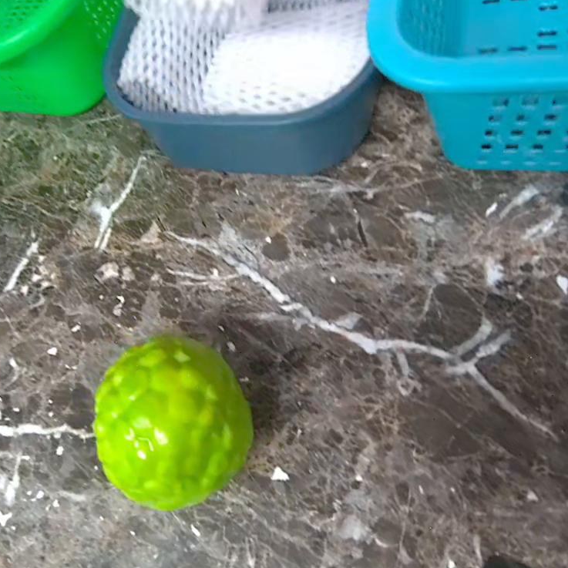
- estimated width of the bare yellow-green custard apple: 2.7 inches.
